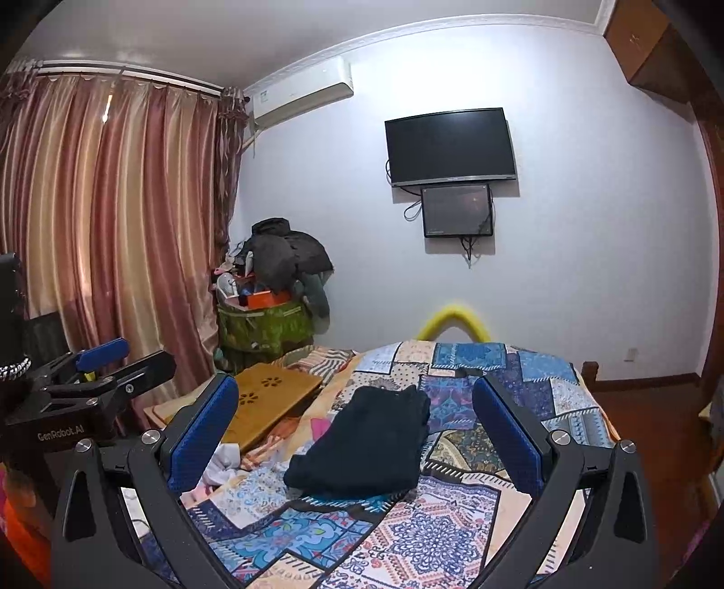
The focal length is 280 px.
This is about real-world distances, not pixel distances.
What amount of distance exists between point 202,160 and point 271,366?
5.625 ft

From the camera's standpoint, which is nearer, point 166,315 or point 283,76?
point 166,315

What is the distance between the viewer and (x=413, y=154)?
56.53 inches

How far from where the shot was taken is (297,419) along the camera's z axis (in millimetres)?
840

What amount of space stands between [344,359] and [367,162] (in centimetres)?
123.1

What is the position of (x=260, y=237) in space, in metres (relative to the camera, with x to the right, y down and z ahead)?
(-0.649, -0.440, 1.837)

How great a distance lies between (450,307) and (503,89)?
56.15 inches

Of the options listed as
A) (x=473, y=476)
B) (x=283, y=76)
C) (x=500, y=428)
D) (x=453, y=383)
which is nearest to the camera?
(x=500, y=428)

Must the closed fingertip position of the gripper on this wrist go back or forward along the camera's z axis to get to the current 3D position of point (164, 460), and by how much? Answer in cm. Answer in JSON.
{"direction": "back", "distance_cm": 6.9}

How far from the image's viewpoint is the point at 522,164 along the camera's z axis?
4.039ft

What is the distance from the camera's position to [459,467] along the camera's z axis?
1.464ft

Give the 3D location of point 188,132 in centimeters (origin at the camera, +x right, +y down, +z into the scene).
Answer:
(-126.3, -128.2, 157.2)

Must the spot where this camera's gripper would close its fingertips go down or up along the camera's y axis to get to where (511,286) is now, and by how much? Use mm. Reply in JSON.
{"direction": "up", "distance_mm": 120}

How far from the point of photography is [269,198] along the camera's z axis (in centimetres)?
205.4

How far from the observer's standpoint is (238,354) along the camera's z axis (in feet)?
6.40

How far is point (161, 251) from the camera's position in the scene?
1479 mm

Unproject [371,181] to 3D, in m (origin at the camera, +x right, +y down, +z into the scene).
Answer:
(0.111, -0.755, 1.663)

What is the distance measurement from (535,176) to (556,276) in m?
0.58

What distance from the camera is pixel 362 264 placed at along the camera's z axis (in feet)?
5.98

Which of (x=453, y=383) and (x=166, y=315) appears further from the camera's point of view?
(x=166, y=315)

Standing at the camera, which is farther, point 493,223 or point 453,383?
point 493,223

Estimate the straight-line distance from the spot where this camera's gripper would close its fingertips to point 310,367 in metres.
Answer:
1.06

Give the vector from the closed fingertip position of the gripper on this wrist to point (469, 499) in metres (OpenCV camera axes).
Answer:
(0.201, 0.309, 0.235)

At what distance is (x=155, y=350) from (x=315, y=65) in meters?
2.22

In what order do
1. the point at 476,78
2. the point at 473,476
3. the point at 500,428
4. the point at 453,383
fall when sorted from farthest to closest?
the point at 476,78
the point at 453,383
the point at 473,476
the point at 500,428

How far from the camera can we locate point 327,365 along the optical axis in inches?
45.50

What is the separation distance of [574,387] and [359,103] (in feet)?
6.36
